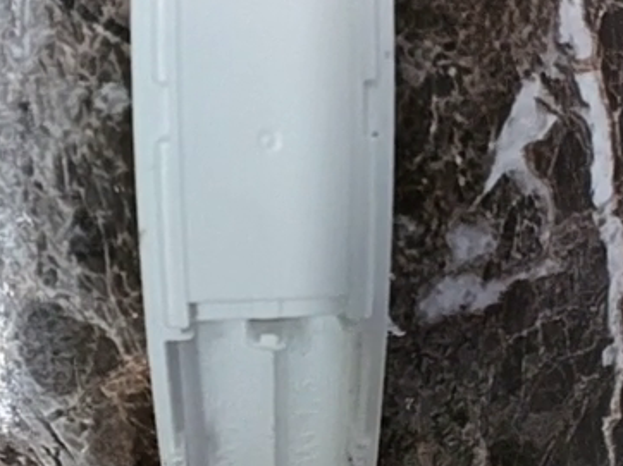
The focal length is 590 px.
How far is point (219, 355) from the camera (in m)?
0.077
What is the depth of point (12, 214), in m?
0.084
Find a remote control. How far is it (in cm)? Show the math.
Pixel: (264, 131)
Endpoints: (138, 199), (391, 199)
Apparent size = 391 - 138 = 253 px
True size: about 2.8 cm
Depth = focal length * true size / apparent size = 590 * 2.8 / 253 = 6.5 cm
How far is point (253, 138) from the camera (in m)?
0.062
